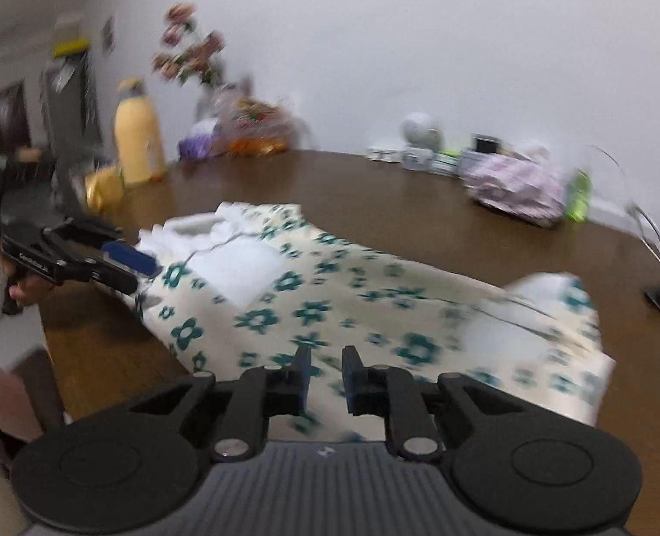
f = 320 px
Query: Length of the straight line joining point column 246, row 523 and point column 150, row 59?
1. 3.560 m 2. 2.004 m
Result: 2
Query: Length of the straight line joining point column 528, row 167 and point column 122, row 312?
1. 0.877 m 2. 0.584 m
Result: 2
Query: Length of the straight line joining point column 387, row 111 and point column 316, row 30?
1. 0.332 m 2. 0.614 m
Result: 1
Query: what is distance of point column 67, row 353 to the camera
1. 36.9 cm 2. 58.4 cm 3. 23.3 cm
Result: 3
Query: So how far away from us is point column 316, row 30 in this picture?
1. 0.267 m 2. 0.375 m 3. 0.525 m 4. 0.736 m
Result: 4
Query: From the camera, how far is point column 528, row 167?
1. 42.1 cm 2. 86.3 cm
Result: 1
